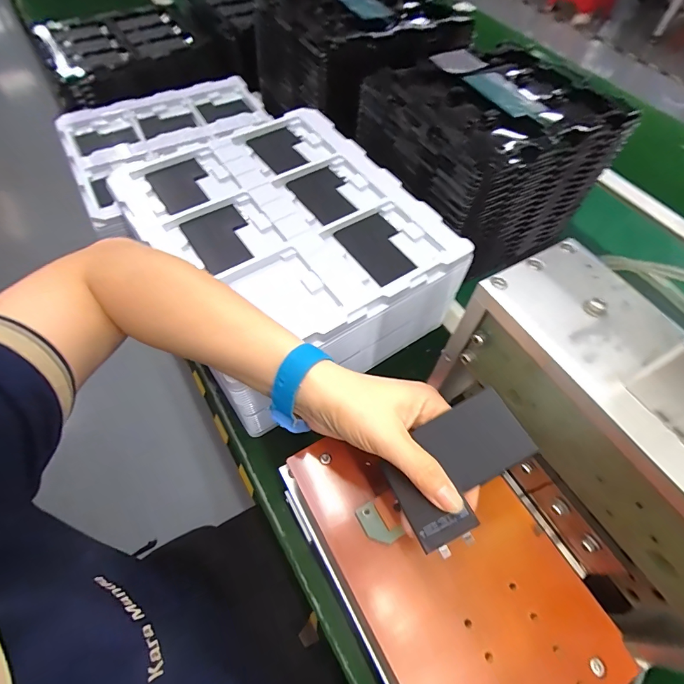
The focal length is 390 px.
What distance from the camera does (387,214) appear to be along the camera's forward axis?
1.439ft

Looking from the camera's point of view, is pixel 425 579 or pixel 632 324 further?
pixel 425 579

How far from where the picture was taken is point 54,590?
0.698 ft

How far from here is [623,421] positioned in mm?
192

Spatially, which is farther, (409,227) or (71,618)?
(409,227)

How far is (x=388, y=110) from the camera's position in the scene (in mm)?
465

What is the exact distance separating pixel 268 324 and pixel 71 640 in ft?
0.672

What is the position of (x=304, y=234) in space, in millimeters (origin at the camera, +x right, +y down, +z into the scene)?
(-39, -112, 407)

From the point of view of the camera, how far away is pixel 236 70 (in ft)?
2.477

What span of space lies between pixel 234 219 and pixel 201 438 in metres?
0.504

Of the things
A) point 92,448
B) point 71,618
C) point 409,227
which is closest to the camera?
point 71,618

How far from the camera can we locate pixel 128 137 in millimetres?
643

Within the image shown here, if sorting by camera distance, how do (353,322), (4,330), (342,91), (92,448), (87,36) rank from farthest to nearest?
(87,36) > (92,448) > (342,91) > (353,322) > (4,330)

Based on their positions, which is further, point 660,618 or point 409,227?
point 409,227

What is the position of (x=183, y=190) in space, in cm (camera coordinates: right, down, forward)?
(-19.4, -18.5, 47.5)

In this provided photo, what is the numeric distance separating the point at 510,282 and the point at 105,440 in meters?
0.719

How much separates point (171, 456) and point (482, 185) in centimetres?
72.0

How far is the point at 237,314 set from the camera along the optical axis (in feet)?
0.926

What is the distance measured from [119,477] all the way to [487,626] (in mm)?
701

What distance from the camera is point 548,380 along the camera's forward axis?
0.223m

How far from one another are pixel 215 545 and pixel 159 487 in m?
0.306

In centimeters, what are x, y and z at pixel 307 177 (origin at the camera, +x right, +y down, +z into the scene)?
(-4.1, -20.0, 47.1)

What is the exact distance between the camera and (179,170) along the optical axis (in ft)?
1.556
